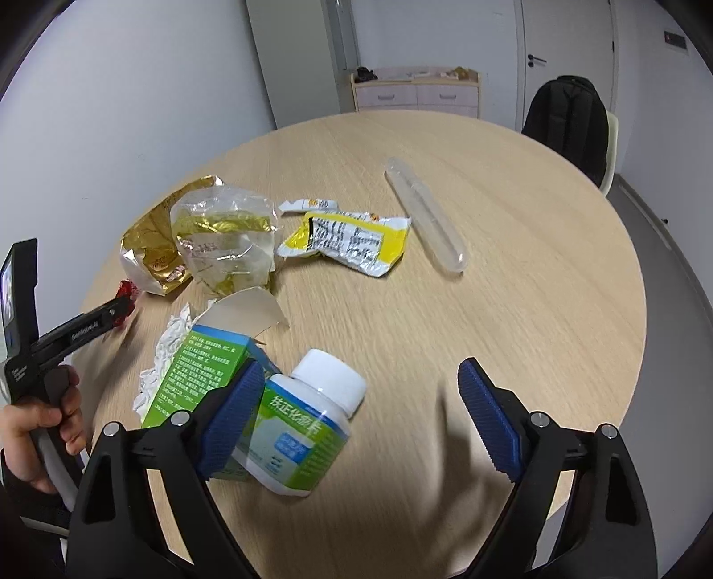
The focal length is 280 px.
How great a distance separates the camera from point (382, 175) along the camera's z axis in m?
0.316

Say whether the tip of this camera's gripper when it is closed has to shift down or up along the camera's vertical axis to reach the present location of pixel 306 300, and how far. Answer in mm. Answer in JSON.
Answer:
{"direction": "up", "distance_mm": 29}

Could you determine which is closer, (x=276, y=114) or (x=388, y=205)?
(x=388, y=205)

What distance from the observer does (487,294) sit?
176mm

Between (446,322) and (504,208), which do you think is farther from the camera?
(504,208)

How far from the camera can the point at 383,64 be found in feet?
5.060

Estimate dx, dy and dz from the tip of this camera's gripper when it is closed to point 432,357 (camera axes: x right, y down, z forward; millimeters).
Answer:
(39, 3, 24)

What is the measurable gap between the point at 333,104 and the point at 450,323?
4.512ft

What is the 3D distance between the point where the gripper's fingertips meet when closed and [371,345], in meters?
0.036

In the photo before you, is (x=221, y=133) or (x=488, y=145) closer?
(x=488, y=145)

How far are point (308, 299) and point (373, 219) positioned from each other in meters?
0.094

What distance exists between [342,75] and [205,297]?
1497mm

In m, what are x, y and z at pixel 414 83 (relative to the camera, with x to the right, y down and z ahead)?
(0.306, -1.241, 1.285)

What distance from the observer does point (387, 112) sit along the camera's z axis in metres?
0.568

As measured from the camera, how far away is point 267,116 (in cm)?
124.9

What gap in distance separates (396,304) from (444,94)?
1.698 meters

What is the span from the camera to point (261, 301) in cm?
15.9

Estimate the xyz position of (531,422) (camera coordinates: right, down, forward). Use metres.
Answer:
(0.053, 0.041, 0.067)

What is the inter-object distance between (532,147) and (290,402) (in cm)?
49.5

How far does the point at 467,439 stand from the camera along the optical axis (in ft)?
0.386

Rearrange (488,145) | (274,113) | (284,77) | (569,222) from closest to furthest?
(569,222)
(488,145)
(284,77)
(274,113)

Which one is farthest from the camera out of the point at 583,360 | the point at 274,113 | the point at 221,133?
the point at 274,113

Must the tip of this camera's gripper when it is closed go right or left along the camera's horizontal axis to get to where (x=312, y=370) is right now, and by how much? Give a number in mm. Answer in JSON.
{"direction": "left", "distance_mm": 24}

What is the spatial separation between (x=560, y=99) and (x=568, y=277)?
88.5cm

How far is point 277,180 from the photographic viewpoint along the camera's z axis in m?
0.360

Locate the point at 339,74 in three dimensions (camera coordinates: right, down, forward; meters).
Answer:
(-0.122, -1.115, 1.095)

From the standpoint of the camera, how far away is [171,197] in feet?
0.783
